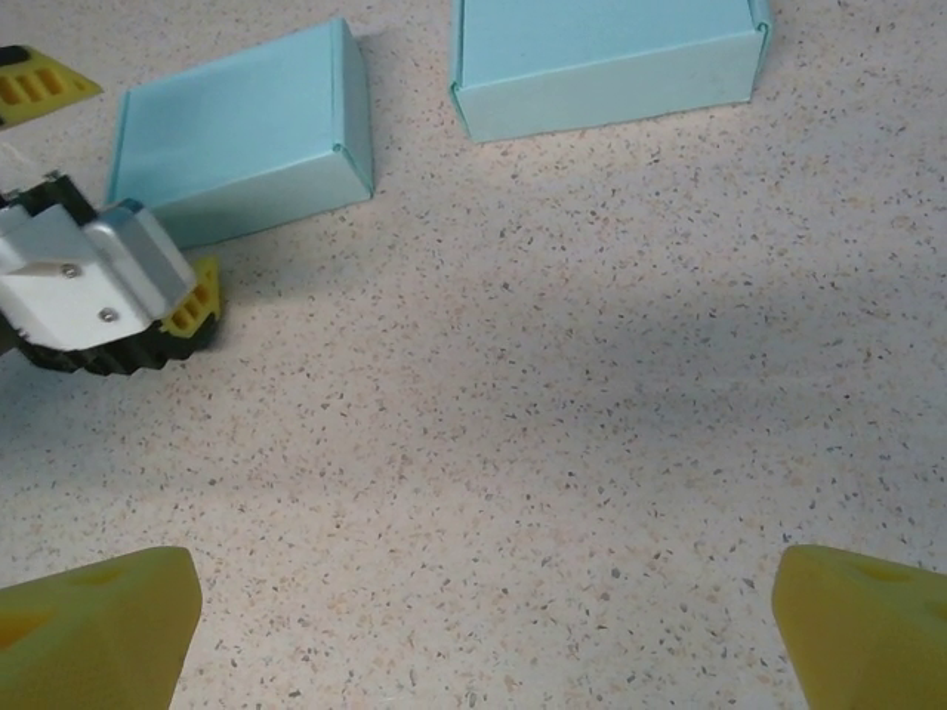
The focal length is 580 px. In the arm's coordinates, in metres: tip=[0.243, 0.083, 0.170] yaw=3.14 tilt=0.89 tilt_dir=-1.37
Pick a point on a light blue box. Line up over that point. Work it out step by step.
Light blue box: pixel (252, 141)
Spot straight below the gripper: (577, 594)
Error right in the image ≈ -0.155 m
Error up in the image ≈ 0.233 m
Image right, in the arm's axes = (cos(yaw), sin(yaw)) = (cos(3.14), sin(3.14)) = (-1.000, 0.002)
Image up, in the arm's axes = (-sin(yaw), cos(yaw)) = (-0.002, -1.000)
Move = error right * image right + error up * image up = -0.155 * (-1.000, 0.002) + 0.233 * (-0.002, -1.000) = (0.155, -0.233) m
Goal = tip + move = (0.243, 0.083) + (0.155, -0.233) = (0.398, -0.150) m
Distance to move = sqrt(0.155^2 + (-0.233)^2) = 0.280 m
Lined up before the move (within 0.02 m)? 0.280 >= 0.02, so no
